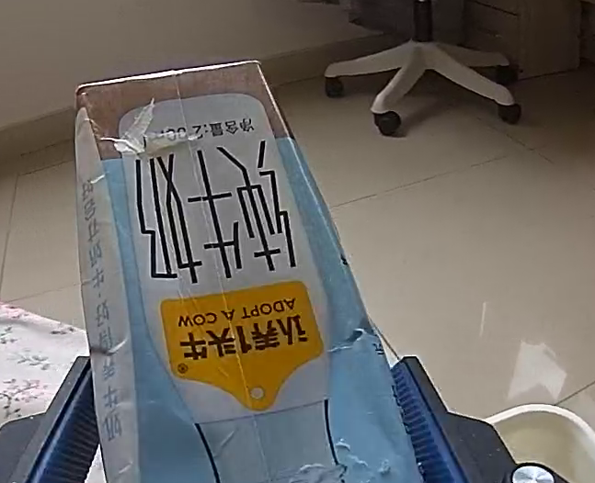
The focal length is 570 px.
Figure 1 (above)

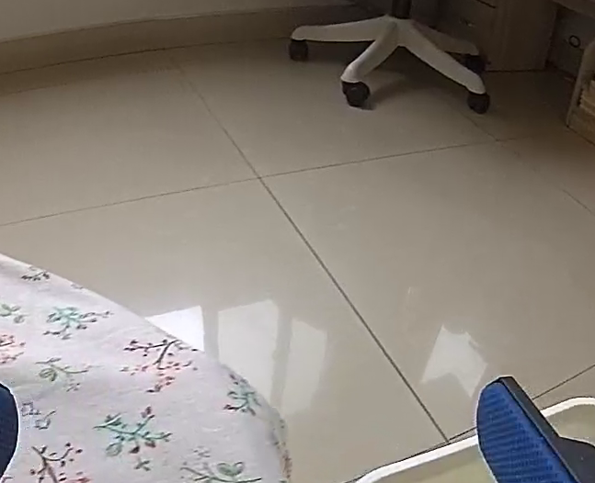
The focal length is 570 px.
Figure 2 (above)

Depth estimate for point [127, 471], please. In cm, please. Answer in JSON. {"answer_cm": 27.8}
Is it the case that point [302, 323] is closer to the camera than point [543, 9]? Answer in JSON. {"answer": true}
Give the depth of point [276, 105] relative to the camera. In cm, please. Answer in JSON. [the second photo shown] {"answer_cm": 127.5}
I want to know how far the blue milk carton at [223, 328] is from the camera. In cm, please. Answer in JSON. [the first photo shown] {"answer_cm": 9.5}
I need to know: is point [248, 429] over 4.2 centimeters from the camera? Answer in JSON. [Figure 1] {"answer": true}
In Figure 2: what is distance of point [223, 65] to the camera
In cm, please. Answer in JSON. {"answer_cm": 144.3}
